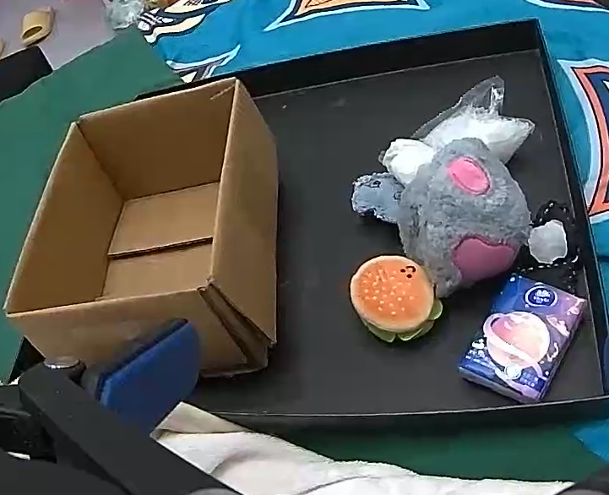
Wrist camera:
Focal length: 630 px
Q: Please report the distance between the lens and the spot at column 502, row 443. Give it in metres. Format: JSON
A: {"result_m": 0.34}
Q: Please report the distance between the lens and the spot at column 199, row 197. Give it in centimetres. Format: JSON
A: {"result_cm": 53}
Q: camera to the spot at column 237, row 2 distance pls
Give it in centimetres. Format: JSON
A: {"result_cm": 74}
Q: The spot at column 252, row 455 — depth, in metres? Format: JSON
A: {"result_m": 0.36}
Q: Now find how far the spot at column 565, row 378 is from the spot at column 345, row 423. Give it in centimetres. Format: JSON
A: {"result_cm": 13}
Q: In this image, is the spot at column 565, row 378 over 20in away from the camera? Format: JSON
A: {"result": false}
